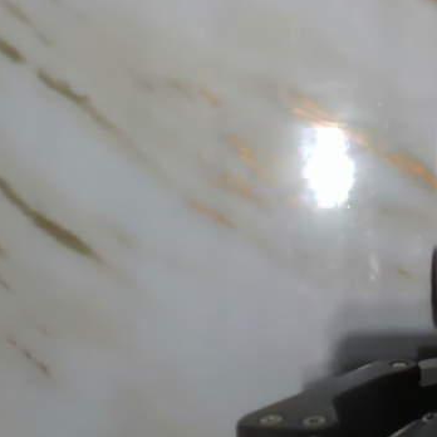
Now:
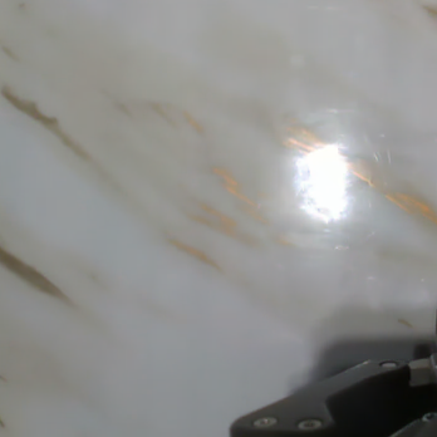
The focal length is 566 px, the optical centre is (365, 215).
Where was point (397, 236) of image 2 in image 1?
[394, 195]
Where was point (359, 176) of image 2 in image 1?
[359, 142]
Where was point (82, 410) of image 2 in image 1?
[119, 355]
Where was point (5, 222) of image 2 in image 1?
[44, 191]
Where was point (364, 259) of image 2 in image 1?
[366, 216]
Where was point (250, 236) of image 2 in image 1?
[263, 198]
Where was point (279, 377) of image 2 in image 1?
[292, 322]
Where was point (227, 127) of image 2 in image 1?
[239, 101]
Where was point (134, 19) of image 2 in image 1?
[152, 5]
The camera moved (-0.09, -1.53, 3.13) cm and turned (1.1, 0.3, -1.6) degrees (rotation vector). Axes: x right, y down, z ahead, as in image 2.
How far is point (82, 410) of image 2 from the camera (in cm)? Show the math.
In image 1: (119, 355)
Lens distortion: small
Without the rotation = (119, 355) rotated by (-1.1, -0.3, 1.6) degrees = (110, 360)
Parallax in y = 360 - 410 = -50 px
Pixels from centre = 360 - 215 = 145 px
Depth = (focal length · move down - pixels from centre · move ahead) / parallax = (566 · (-1.53) - 145 · 3.13) / (-50) = (-865.98 - 453.85) / (-50) = -1319.83 / (-50) = 26.4 cm
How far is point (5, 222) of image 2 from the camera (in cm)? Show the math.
In image 1: (44, 191)
Lens distortion: small
Without the rotation = (44, 191) rotated by (-1.1, -0.3, 1.6) degrees = (41, 193)
Parallax in x = 41 - 5 = 36 px
Pixels from centre = 41 - 365 = -324 px
Depth = (focal length · move right - pixels from centre · move ahead) / parallax = (566 · (-0.09) - (-324) · 3.13) / 36 = (-50.94 - (-1014.12)) / 36 = 963.18 / 36 = 26.8 cm
